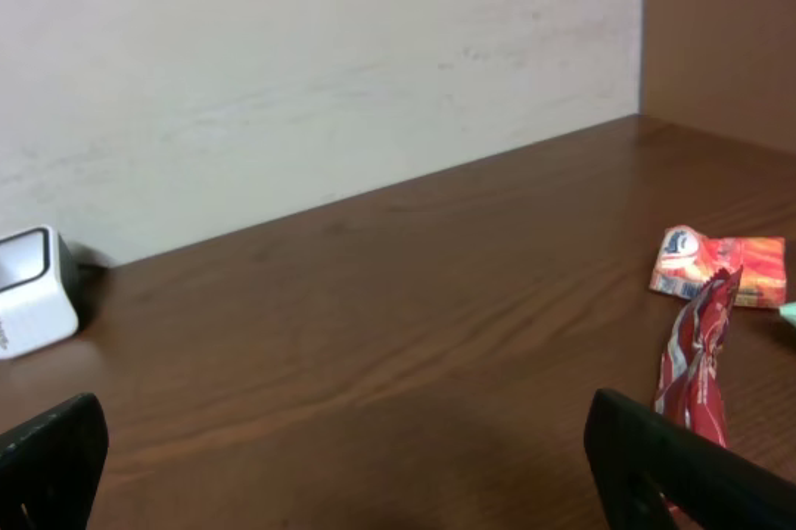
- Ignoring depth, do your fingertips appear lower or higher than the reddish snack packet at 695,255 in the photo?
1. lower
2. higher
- 1. lower
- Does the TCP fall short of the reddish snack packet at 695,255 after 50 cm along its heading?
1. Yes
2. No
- 2. No
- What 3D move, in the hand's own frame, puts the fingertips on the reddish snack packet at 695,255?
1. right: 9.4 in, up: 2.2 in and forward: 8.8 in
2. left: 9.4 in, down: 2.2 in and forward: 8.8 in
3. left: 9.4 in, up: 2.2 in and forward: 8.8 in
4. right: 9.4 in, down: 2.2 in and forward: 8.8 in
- 4. right: 9.4 in, down: 2.2 in and forward: 8.8 in
